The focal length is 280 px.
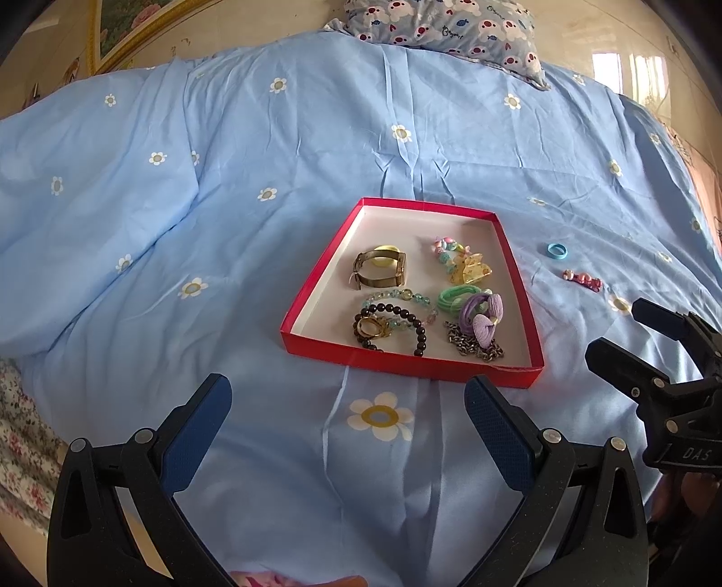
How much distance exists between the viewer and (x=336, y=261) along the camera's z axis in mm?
327

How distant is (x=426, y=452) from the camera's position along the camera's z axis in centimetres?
15.2

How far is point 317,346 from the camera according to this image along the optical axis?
211mm

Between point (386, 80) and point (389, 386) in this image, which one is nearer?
point (389, 386)

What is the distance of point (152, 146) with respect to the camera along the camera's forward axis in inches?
20.72

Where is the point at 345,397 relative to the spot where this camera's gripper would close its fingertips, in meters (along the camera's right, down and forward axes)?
(-0.002, 0.040, 0.069)

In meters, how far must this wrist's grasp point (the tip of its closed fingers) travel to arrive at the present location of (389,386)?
0.086

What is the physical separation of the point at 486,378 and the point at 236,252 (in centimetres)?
40.8

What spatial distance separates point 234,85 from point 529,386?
0.846 metres

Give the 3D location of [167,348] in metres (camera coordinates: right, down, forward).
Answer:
(-0.212, 0.060, 0.274)

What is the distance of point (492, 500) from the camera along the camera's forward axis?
11.6 centimetres

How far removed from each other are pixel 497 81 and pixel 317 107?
1.492 ft

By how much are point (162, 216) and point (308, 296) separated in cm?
50.9

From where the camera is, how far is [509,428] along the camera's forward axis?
0.222 feet

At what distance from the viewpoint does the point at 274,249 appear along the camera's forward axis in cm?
40.6

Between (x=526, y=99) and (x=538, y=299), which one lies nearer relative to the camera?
(x=538, y=299)

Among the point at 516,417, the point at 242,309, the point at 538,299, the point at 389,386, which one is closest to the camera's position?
the point at 516,417

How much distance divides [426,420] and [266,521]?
0.132m

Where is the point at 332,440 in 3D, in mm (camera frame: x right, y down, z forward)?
(-10, 93, 164)

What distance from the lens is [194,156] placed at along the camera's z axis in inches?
24.48

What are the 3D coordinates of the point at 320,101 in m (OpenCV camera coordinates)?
(-0.063, -0.447, 0.522)

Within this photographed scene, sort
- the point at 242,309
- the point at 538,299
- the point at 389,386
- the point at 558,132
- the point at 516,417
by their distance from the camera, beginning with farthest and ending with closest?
the point at 558,132 → the point at 242,309 → the point at 538,299 → the point at 389,386 → the point at 516,417

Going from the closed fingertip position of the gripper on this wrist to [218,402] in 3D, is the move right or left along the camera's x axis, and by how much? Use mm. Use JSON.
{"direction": "left", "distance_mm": 48}

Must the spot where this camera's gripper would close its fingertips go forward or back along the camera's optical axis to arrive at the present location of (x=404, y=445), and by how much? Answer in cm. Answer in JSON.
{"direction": "forward", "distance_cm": 2.7}

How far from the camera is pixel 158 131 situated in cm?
53.1

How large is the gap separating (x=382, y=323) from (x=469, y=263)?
0.116 meters

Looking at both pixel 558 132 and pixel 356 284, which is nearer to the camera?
pixel 356 284
